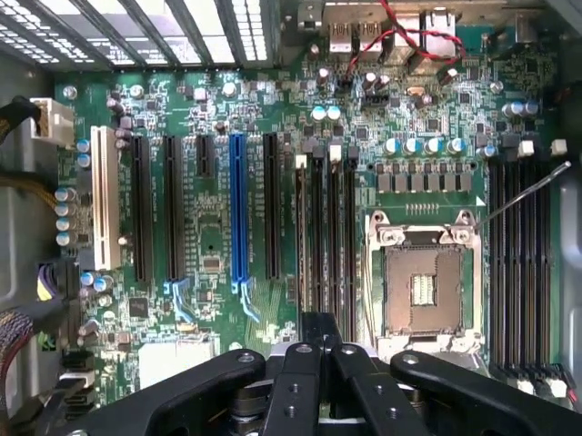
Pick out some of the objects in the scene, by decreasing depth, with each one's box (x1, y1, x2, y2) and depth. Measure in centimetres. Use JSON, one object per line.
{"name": "green motherboard", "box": [55, 25, 557, 404], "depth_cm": 22.7}
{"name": "red wire", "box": [0, 332, 32, 379], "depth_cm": 15.5}

